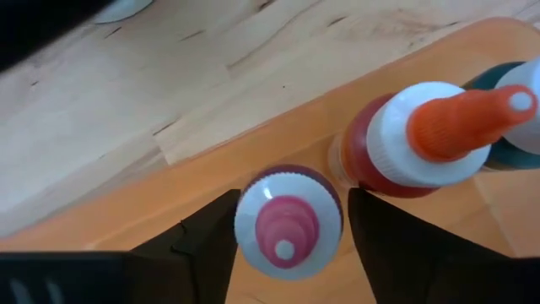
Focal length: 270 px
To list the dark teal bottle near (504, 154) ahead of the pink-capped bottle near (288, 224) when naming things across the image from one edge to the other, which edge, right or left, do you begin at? right
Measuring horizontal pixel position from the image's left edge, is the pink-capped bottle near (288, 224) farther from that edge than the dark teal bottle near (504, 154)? no
